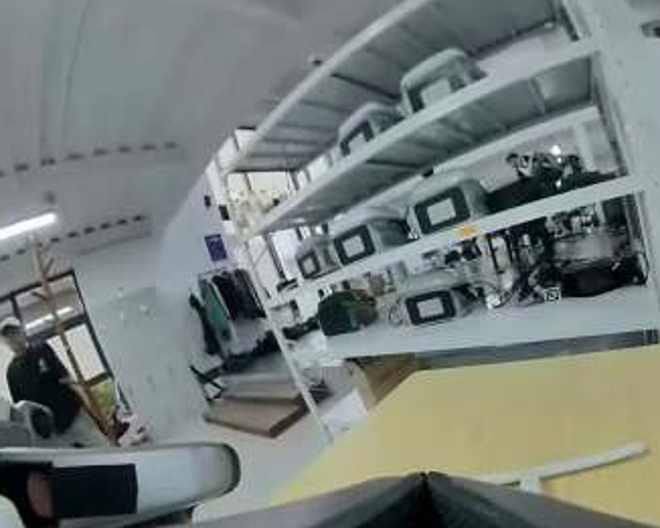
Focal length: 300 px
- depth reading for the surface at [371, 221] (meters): 1.40
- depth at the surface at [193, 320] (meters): 4.59
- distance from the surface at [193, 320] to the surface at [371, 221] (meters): 4.01
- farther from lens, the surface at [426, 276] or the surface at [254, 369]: surface at [254, 369]
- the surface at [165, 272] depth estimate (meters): 4.60
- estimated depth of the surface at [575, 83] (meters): 0.87
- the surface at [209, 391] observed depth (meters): 4.31
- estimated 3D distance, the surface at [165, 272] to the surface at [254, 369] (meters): 1.93
